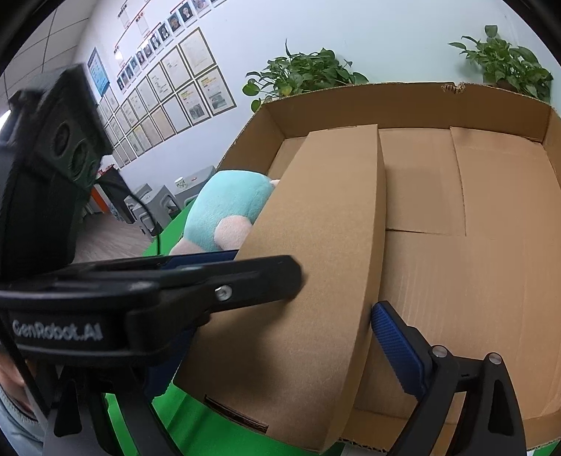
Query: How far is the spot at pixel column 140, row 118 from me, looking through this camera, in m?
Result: About 1.842 m from the camera.
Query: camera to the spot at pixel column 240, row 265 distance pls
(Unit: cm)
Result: Depth: 8.9 cm.
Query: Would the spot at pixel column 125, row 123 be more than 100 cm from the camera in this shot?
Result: yes
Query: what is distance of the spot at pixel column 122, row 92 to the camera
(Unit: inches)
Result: Looks like 66.1 in.
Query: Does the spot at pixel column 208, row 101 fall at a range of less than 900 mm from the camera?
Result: no
